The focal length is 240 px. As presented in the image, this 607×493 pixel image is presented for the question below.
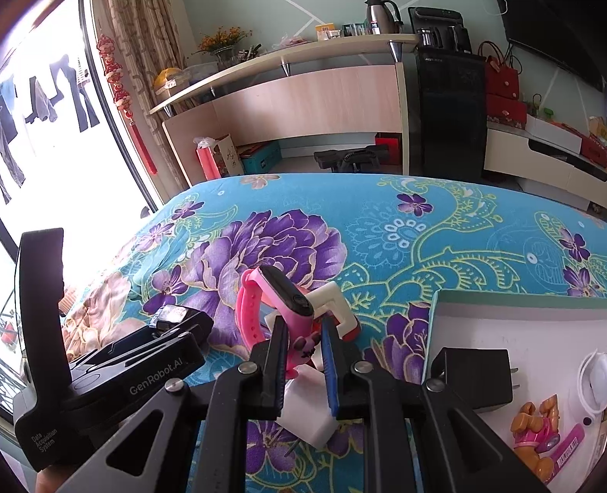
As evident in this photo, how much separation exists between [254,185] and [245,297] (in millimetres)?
297

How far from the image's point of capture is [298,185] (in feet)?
1.176

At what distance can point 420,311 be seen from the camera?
0.169 metres

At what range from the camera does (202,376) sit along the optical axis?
0.160m

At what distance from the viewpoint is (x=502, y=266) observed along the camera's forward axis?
0.562 feet

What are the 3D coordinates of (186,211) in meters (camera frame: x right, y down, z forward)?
(-0.213, -0.067, 0.392)

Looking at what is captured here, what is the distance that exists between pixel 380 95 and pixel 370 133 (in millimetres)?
304

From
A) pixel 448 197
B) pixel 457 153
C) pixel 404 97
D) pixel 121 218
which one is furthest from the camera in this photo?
pixel 121 218

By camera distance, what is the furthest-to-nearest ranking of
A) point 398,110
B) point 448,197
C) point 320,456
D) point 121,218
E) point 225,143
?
point 121,218 > point 225,143 > point 398,110 > point 448,197 > point 320,456

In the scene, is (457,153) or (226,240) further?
(457,153)

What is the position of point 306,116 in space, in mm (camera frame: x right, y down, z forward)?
(19, -786, 1277)

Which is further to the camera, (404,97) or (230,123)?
(230,123)

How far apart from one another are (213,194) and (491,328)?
451 millimetres

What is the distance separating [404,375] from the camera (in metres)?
0.136

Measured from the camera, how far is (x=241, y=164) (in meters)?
1.424

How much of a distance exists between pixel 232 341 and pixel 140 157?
1.444 metres

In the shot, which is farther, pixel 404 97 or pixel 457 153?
pixel 457 153

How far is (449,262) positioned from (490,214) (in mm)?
109

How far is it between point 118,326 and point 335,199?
1.058 feet

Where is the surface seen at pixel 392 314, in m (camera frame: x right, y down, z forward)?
(0.071, 0.053, 0.174)

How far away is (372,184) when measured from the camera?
1.032 feet

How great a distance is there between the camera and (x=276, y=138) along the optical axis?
1.444 m

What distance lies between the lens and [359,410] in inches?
2.40
